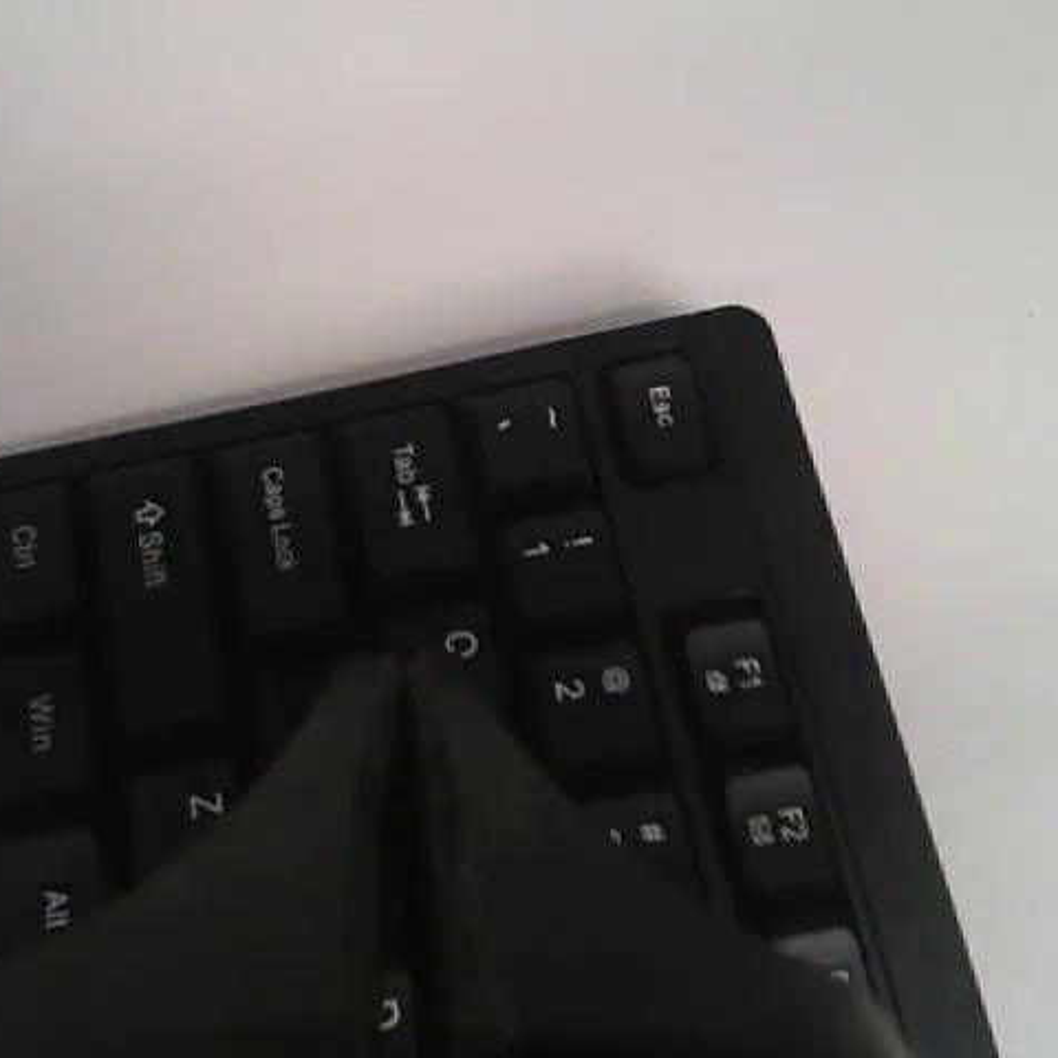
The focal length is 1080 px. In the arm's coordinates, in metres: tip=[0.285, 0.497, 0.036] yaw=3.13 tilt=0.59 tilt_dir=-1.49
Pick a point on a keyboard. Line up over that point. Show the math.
Keyboard: at (583, 519)
Going straight down, the gripper lands at: (409, 776)
Gap right in the picture ≈ 0.025 m
Gap up in the picture ≈ 0.036 m
Picture right, in the arm's axes = (cos(yaw), sin(yaw)) = (cos(3.13), sin(3.13)) = (-1.000, 0.012)
Picture up, in the arm's axes = (-sin(yaw), cos(yaw)) = (-0.012, -1.000)
Move = gap right × picture right + gap up × picture up = 0.025 × (-1.000, 0.012) + 0.036 × (-0.012, -1.000) = (-0.025, -0.036) m
New position = tip + move = (0.285, 0.497) + (-0.025, -0.036) = (0.260, 0.461) m
Distance to move = √((-0.025)² + (-0.036)²) = 0.044 m
Lined up before the move (within 0.02 m)? 0.044 ≥ 0.02, so no
